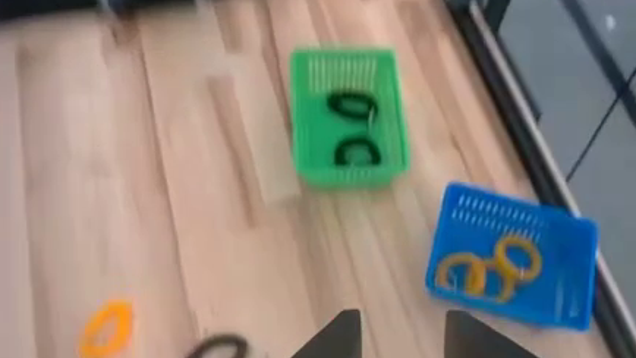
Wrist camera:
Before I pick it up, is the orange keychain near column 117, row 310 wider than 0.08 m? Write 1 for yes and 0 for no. 0
